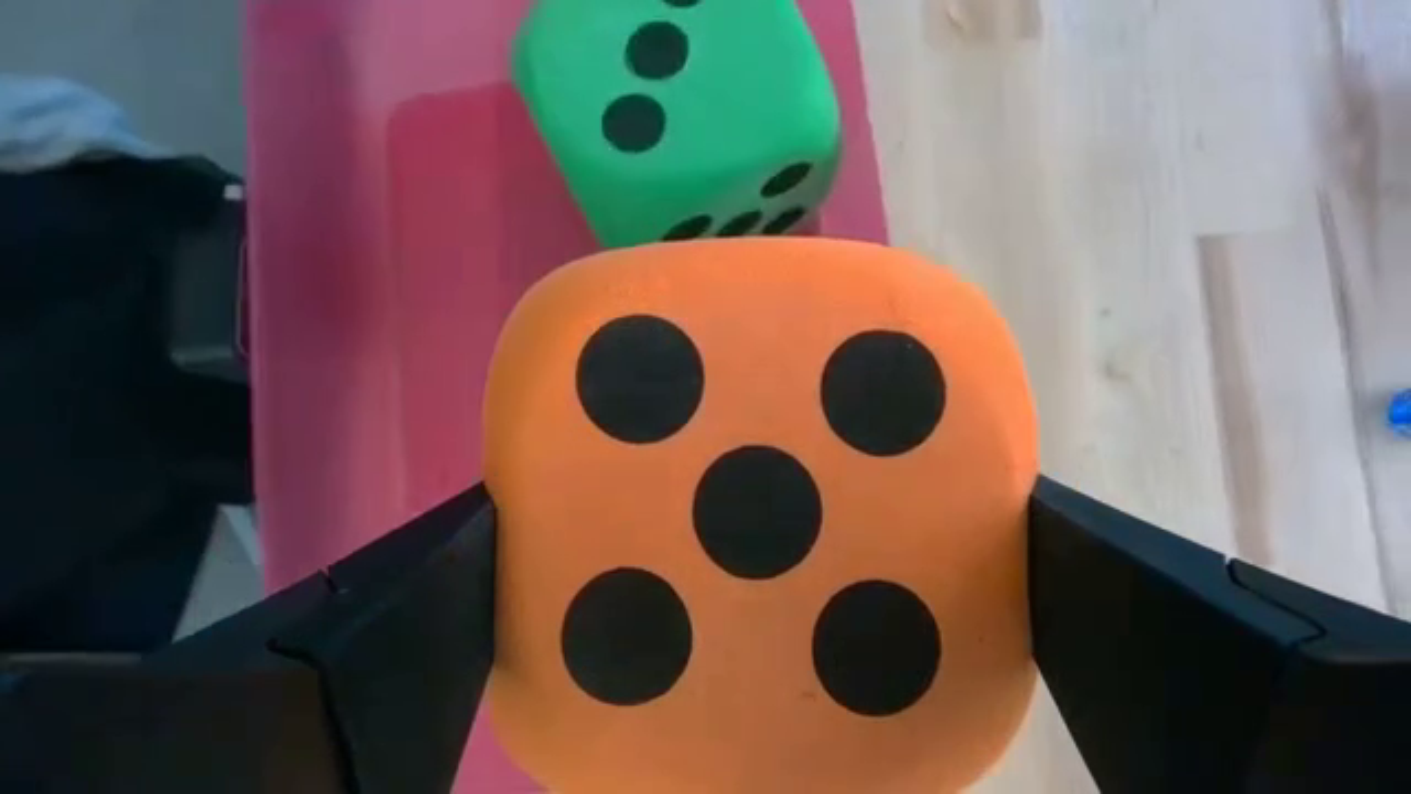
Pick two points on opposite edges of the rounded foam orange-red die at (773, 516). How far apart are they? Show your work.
Physical size ≈ 7.0 cm
Endpoints: (499, 516), (1024, 516)
Apparent size = 1024 - 499 = 525 px
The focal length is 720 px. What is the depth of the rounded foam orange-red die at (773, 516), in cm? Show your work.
Distance from the camera = focal length × physical size / apparent size = 720 × 7.0 / 525 = 9.6 cm
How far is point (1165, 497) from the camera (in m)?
0.243
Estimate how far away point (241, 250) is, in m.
0.223
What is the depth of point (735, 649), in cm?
9.1
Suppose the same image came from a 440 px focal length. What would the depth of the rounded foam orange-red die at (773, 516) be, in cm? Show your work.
Distance from the camera = focal length × physical size / apparent size = 440 × 7.0 / 525 = 5.9 cm
